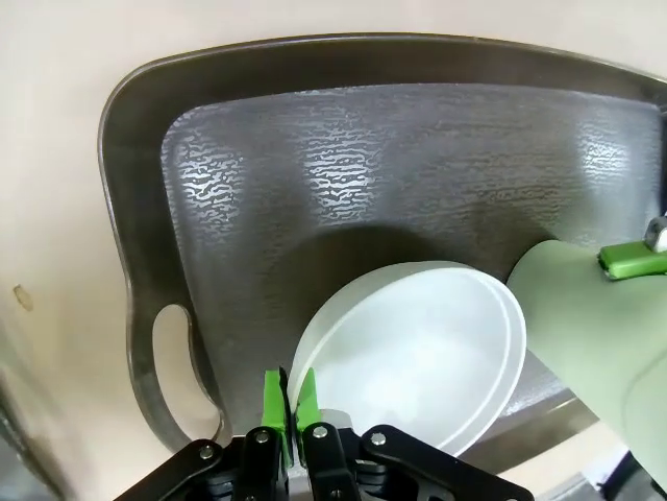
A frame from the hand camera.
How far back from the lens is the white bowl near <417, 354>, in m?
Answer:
0.166 m.
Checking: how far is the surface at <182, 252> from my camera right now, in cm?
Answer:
16.5 cm.
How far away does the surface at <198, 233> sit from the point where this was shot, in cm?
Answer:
16.4 cm.
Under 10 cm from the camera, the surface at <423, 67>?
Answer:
No.
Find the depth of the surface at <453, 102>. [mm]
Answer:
166 mm.
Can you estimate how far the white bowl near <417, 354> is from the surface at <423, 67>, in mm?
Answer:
129 mm.
